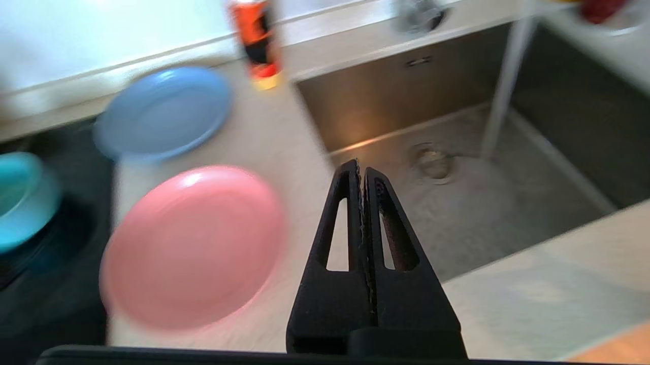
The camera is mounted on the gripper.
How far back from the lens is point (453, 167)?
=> The depth is 69.2cm.
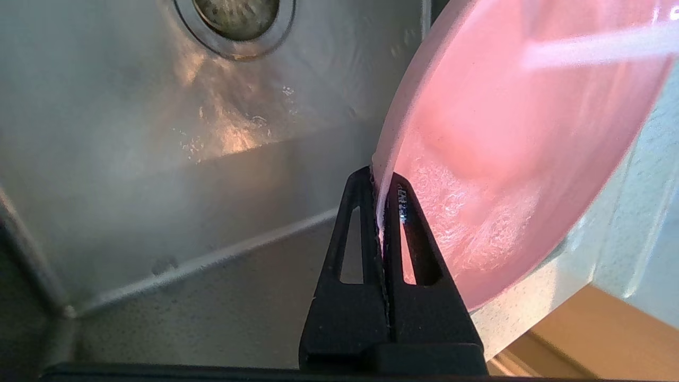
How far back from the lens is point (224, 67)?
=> The depth is 35.1cm.
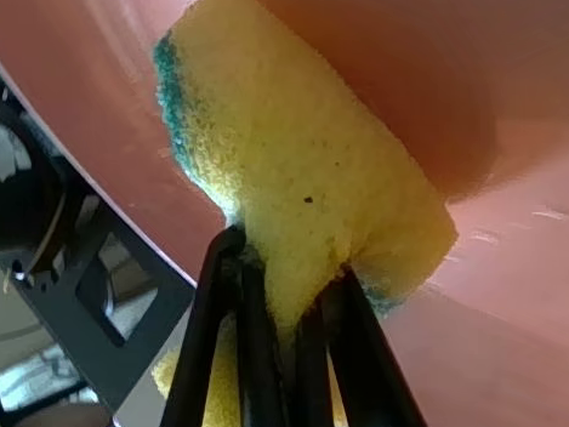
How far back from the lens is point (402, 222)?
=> The depth is 12.7cm.
